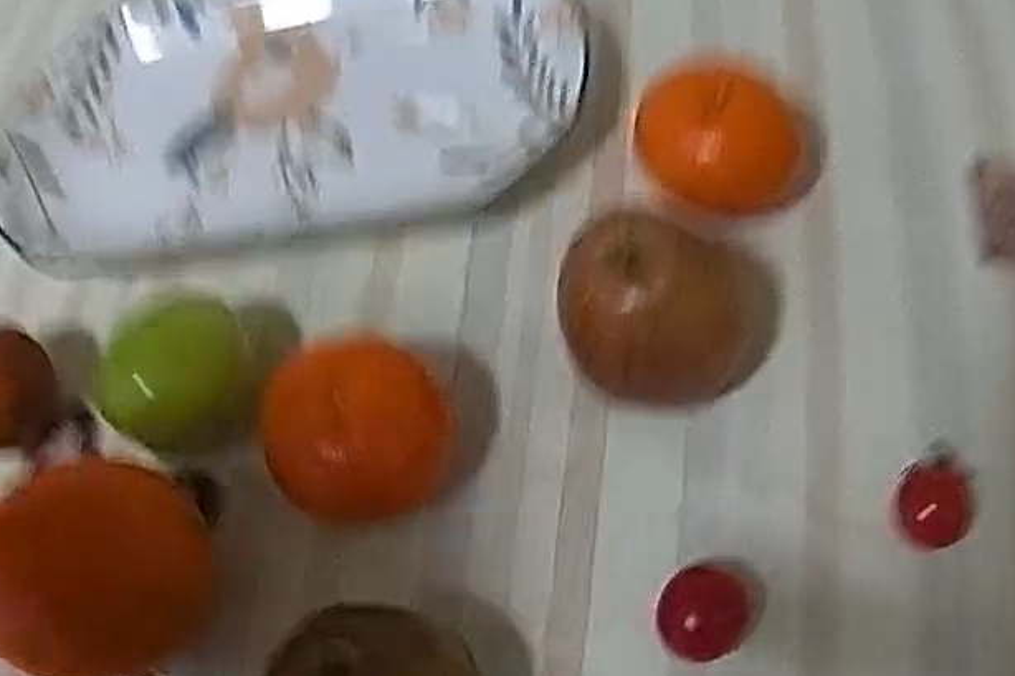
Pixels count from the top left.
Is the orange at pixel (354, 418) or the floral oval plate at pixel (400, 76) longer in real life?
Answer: the floral oval plate
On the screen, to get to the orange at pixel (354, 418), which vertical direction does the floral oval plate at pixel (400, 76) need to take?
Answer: down
